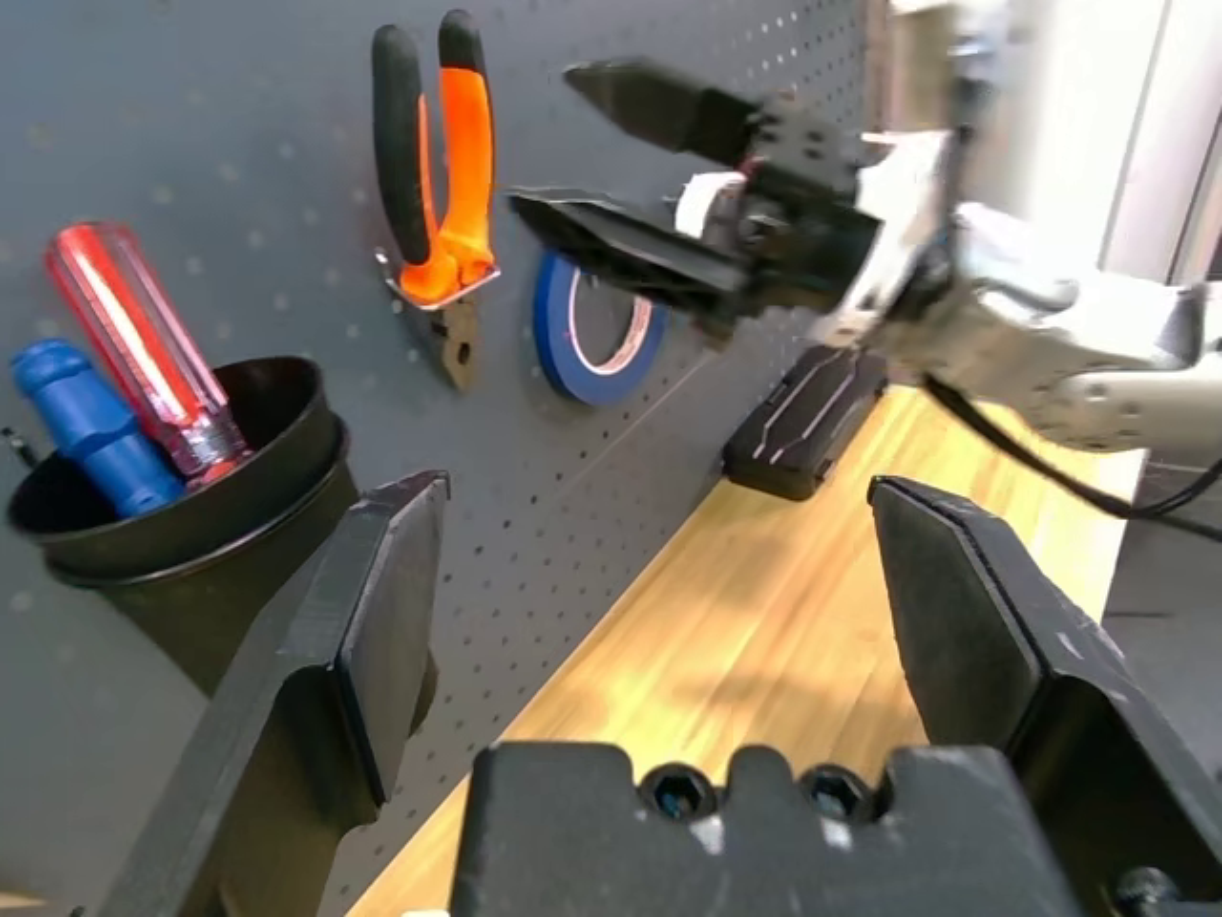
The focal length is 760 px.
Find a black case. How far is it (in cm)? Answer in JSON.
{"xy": [791, 440], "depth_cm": 62.0}
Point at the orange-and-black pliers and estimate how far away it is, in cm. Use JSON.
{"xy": [447, 262], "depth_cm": 30.5}
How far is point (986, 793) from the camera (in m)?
0.062
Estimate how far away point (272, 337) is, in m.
0.287
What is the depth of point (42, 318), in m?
0.226
